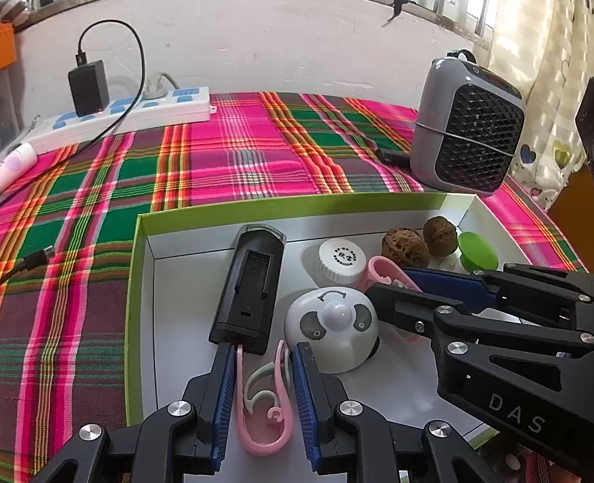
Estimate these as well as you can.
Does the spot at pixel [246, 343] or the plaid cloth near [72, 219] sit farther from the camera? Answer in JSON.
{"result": "plaid cloth near [72, 219]"}

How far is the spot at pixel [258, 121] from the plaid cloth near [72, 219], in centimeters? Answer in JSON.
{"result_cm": 23.3}

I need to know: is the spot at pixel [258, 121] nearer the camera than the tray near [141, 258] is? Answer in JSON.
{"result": false}

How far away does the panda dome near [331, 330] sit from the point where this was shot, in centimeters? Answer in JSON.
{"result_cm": 12.4}

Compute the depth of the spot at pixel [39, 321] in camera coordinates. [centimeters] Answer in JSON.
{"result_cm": 11.7}

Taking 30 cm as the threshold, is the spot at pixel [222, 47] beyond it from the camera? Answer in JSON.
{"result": true}

